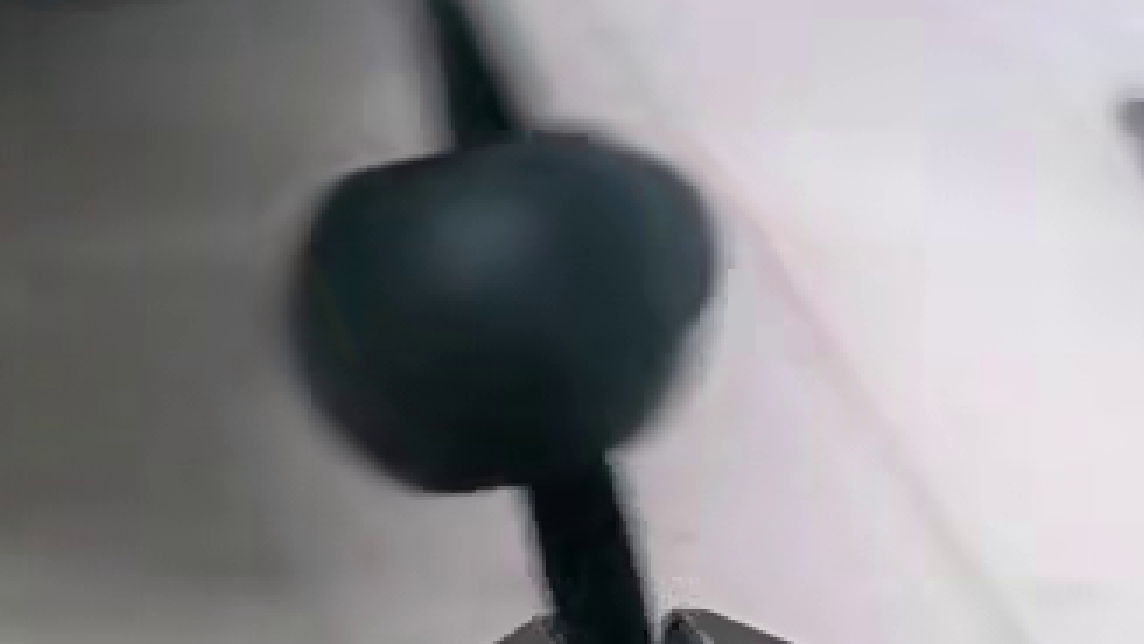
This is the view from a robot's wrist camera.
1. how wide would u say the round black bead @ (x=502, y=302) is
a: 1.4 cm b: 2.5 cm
b
